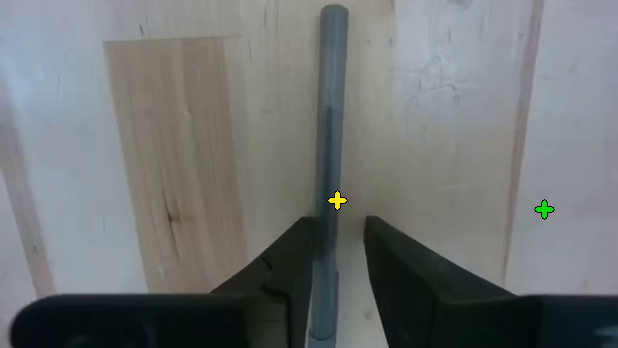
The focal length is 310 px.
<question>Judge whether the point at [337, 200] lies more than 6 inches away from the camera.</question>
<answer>no</answer>
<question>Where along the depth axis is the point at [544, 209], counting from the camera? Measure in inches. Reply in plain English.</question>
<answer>The point at [544, 209] appears at a camera distance of 4.2 inches.</answer>
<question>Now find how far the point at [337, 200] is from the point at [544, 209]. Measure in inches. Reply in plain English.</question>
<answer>The real-world distance between the point at [544, 209] and the point at [337, 200] is approximately 2.8 inches.</answer>
